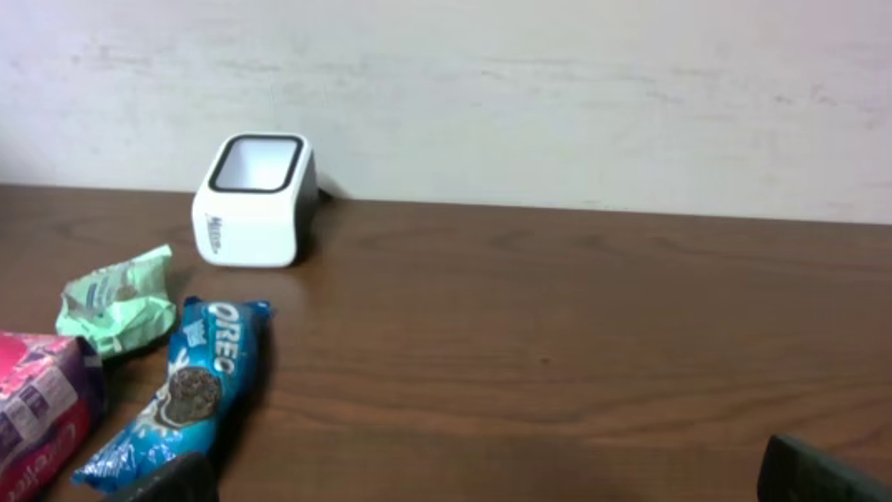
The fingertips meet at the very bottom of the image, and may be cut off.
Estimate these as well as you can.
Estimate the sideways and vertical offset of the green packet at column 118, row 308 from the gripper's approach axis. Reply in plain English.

Move 24 centimetres left and 8 centimetres down.

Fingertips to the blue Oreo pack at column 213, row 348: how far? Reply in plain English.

The gap is 26 centimetres.

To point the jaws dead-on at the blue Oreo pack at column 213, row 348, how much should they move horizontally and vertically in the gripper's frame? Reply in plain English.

Shift 15 centimetres left and 8 centimetres down.

